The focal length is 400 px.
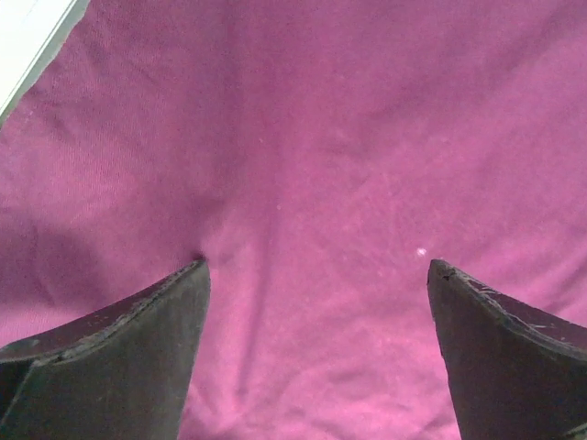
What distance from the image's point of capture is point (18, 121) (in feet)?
0.50

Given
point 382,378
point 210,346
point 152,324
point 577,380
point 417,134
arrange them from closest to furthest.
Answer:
point 577,380
point 152,324
point 417,134
point 210,346
point 382,378

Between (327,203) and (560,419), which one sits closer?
(560,419)

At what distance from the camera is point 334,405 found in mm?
227

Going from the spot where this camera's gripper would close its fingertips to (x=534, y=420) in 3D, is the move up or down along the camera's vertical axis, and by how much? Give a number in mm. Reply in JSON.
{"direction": "down", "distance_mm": 20}

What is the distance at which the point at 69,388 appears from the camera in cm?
7.0

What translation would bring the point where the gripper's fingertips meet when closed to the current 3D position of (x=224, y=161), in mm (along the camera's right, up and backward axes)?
(-38, 43, -19)

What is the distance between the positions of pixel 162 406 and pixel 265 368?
108 millimetres

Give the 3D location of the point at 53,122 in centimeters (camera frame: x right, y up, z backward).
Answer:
(-9.0, 3.7, -15.4)

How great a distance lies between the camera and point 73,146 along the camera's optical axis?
0.16 m

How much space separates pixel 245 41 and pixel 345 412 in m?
0.20

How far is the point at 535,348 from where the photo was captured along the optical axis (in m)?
0.07

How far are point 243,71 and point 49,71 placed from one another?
0.225ft

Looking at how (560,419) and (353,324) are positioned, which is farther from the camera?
(353,324)

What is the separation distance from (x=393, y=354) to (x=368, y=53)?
0.16 m

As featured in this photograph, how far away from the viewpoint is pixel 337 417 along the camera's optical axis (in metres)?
0.23

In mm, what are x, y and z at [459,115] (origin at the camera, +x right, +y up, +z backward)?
(76, 48, -174)

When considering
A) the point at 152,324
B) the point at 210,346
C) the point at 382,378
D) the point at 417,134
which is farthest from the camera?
the point at 382,378

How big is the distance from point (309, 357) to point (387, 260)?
6.8cm

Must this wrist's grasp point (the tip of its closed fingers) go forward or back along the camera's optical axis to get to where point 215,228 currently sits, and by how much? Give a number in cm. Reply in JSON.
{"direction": "forward", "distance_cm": 2.9}

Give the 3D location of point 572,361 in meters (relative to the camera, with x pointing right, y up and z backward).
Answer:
(0.045, -0.023, -0.060)

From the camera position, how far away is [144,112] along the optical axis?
0.514ft

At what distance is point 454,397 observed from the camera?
0.389 feet

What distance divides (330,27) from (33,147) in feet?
0.40

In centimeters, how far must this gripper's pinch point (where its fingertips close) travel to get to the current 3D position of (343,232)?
4.3

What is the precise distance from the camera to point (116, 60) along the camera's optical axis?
14.9 cm
